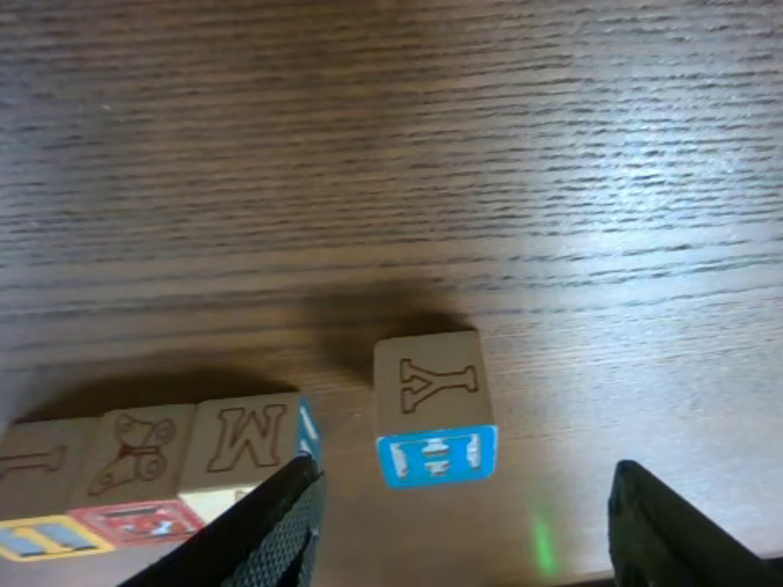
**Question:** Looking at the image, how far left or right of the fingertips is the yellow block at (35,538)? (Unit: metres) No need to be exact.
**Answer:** left by 0.12

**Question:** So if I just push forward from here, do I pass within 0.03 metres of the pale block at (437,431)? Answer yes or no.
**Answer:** Yes

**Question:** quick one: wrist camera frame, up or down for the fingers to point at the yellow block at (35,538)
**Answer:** down

